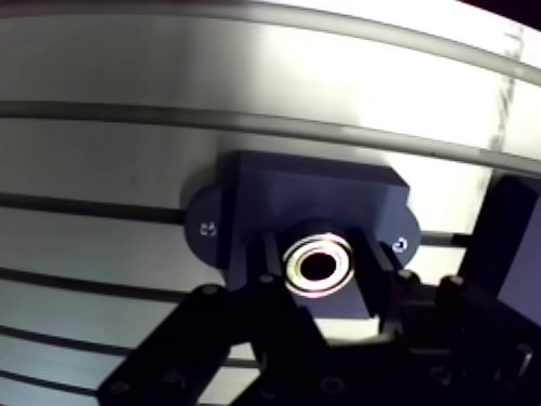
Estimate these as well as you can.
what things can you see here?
a dark blue block with a shiny metal ring in it, part of another dark block at the right, a black gripper and a pale grooved surface.
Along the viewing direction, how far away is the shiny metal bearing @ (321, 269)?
~18.3 centimeters.
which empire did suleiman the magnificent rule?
the ottoman empire
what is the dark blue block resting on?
a pale surface with dark grooves
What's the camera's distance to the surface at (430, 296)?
~12.8 centimeters.
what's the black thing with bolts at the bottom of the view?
the gripper
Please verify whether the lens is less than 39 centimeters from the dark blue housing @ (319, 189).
Yes.
